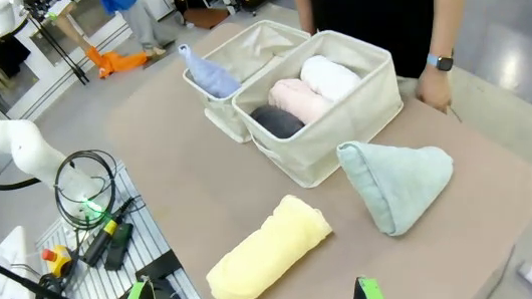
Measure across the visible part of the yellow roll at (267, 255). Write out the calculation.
Real size ≈ 8.4 cm
Endpoints: (250, 236), (284, 272)
Size in pixels = sqrt((284 - 250)^2 + (272 - 236)^2) = 50 px
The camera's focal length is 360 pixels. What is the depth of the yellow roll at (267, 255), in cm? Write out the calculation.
Depth = focal length * real size / size in pixels = 360 * 8.4 / 50 = 60.5 cm
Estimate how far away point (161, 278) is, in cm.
89.1
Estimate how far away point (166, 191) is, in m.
0.868
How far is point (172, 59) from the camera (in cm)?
324.1
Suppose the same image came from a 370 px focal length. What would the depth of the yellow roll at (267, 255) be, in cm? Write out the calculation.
Depth = focal length * real size / size in pixels = 370 * 8.4 / 50 = 62.2 cm
